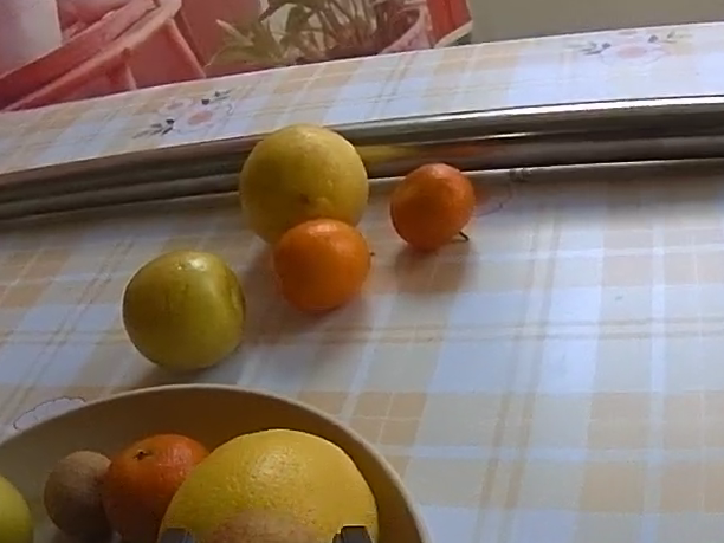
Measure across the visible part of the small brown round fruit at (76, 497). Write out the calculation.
True size ≈ 2.9 cm
Edges: (76, 452), (76, 538)
Size in pixels = 538 - 452 = 86 px
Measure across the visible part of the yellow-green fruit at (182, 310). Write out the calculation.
True size ≈ 4.6 cm
Edges: (122, 310), (244, 310)
Size in pixels = 244 - 122 = 122 px
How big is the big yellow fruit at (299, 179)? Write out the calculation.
True size ≈ 5.3 cm
Edges: (239, 193), (363, 165)
Size in pixels = √((363 - 239)² + (193 - 165)²) = 127 px
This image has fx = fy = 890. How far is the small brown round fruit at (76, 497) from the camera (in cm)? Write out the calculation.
Distance from the camera = focal length × true size / size in pixels = 890 × 2.9 / 86 = 30.0 cm
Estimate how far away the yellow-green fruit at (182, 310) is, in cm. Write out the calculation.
Distance from the camera = focal length × true size / size in pixels = 890 × 4.6 / 122 = 33.6 cm
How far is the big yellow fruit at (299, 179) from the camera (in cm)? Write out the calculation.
Distance from the camera = focal length × true size / size in pixels = 890 × 5.3 / 127 = 37.1 cm
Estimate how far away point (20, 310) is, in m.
0.434
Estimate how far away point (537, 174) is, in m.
0.383
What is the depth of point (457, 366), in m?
0.307
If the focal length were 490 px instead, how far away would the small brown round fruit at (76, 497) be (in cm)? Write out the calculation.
Distance from the camera = focal length × true size / size in pixels = 490 × 2.9 / 86 = 16.5 cm
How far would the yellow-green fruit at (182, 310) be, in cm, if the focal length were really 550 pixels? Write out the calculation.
Distance from the camera = focal length × true size / size in pixels = 550 × 4.6 / 122 = 20.7 cm
